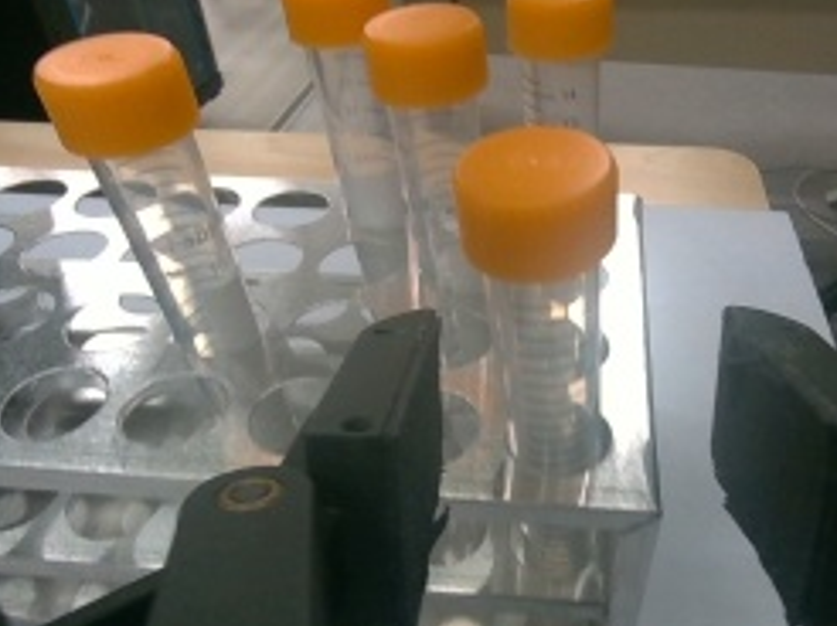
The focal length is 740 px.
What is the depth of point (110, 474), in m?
0.125
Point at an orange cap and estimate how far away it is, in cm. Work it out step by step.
Pixel: (113, 79)
Edge pixels: (52, 115), (184, 71)
Span in the image = √((184 - 52)² + (115 - 71)²) = 139 px
True span ≈ 2.0 cm
Distance from the camera = focal length · true span / span in the image = 740 · 2.0 / 139 = 10.6 cm
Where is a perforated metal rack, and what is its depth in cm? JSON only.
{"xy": [18, 426], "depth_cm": 13.2}
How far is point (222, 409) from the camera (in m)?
0.137
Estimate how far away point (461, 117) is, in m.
0.132
